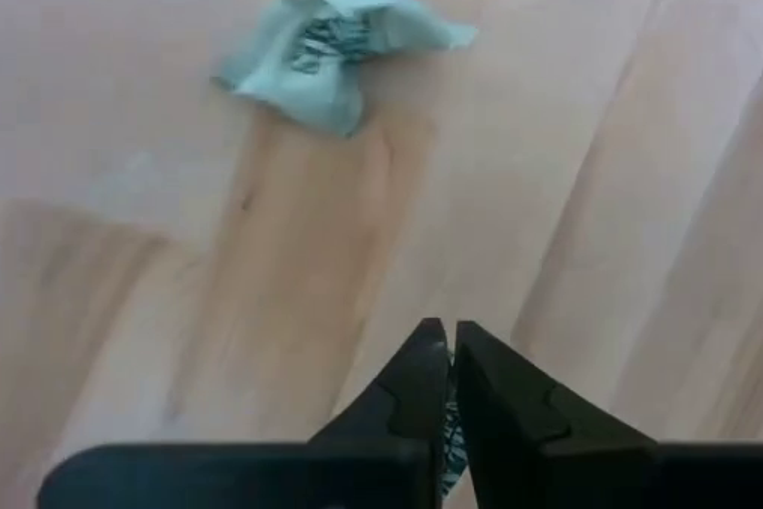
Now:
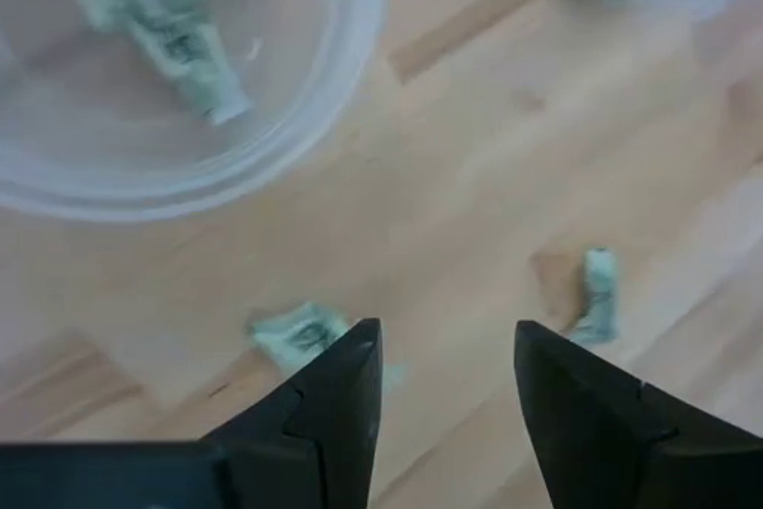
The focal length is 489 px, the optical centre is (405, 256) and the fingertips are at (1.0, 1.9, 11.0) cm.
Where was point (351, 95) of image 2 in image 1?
out of view
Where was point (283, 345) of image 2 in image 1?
[278, 76]
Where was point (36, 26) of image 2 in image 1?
out of view
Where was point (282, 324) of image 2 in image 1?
[253, 49]
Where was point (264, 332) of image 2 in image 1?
[244, 78]
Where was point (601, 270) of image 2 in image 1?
out of view
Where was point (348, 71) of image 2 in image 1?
out of view
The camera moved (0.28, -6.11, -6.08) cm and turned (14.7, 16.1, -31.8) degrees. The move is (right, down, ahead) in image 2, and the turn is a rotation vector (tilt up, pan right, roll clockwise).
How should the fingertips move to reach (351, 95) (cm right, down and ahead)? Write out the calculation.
Same point in image 1: out of view, so can't triangulate
Depth by eye ≈ 16.5 cm
Right of the camera = (x - centre x) × depth / focal length = (351 - 405) × 16.5 / 489 = -1.8 cm
Down from the camera = (y - centre y) × depth / focal length = (95 - 256) × 16.5 / 489 = -5.4 cm
From the fingertips = (right, down, depth) - fingertips = (-1.8, -5.4, 16.5) - (1.0, 1.9, 11.0) = (-2.8, -7.3, 5.5) cm
If I closed now, would that point be between the fingertips? no
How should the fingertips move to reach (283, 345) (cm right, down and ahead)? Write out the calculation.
Same point in image 1: (278, 76)
Lens distortion: small
Without the rotation = (278, 76) rotated by (-14.7, -16.1, 31.8) degrees = (226, 118)
Shift in y = 118 - 345 = -227 px
Pixels from centre = 118 - 256 = -138 px
Depth = (focal length × move down - pixels from centre × move ahead) / shift = (489 × (-6.11) - (-138) × (-6.08)) / (-227) = (-2987.79 - 839.04) / (-227) = -3826.83 / (-227) = 16.9 cm
Right of the camera = (x - centre x) × depth / focal length = (283 - 405) × 16.9 / 489 = -4.2 cm
Down from the camera = (y - centre y) × depth / focal length = (345 - 256) × 16.9 / 489 = 3.1 cm
From the fingertips = (right, down, depth) - fingertips = (-4.2, 3.1, 16.9) - (1.0, 1.9, 11.0) = (-5.2, 1.2, 5.9) cm
If I closed now, would that point be between the fingertips? no
